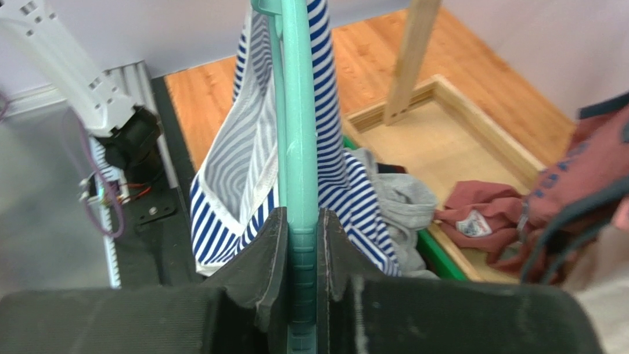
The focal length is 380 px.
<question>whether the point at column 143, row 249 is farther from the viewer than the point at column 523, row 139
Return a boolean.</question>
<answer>False</answer>
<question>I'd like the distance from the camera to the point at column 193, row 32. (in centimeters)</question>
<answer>Around 81.3 cm.</answer>
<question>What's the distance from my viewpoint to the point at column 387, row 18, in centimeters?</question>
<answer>Around 92.2 cm.</answer>
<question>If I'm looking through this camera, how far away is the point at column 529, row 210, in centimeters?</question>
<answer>Around 44.8 cm.</answer>
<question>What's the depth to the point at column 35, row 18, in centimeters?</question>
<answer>Around 40.2 cm.</answer>
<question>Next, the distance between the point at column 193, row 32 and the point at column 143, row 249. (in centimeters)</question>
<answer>Around 49.4 cm.</answer>
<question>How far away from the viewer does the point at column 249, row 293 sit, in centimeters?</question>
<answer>Around 7.9 cm.</answer>
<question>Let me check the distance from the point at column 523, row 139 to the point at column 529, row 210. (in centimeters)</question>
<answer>Around 32.2 cm.</answer>
